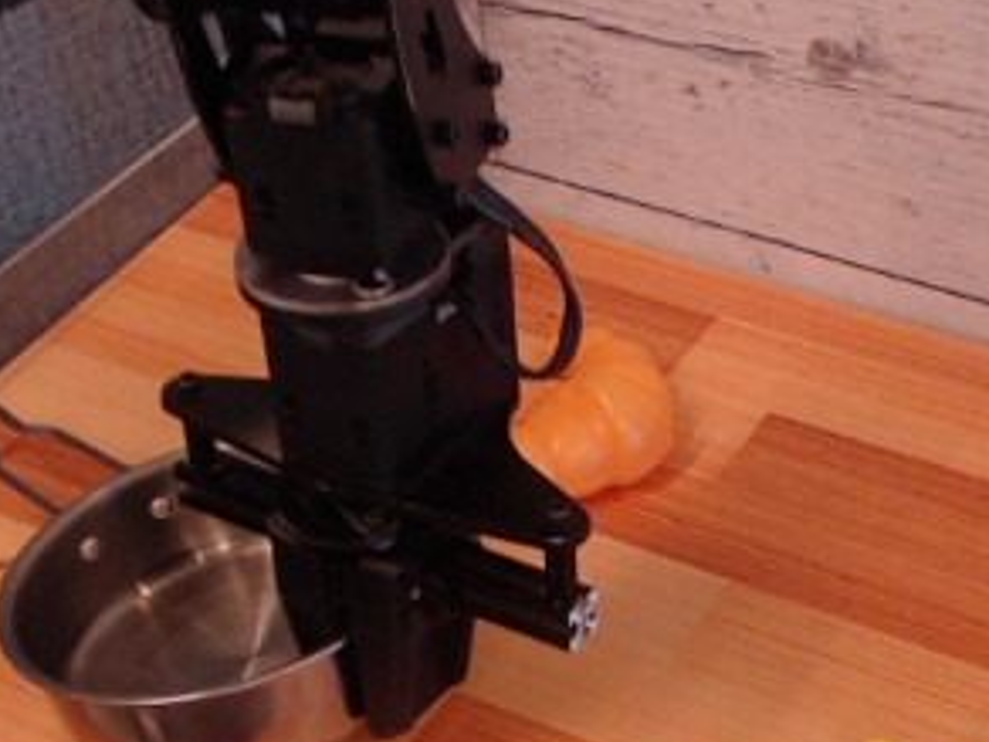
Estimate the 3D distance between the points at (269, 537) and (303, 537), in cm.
0.8
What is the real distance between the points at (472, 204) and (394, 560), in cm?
7.1
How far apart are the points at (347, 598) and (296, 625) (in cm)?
1.2
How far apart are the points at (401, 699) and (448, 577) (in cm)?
3.3
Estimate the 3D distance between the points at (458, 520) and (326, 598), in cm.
4.7
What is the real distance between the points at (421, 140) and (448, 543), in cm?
8.8
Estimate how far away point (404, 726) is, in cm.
43.8
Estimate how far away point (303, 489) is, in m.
0.42
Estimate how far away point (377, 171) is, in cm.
36.1
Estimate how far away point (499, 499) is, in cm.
39.9
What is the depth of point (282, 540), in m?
0.42
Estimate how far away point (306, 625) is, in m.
0.43
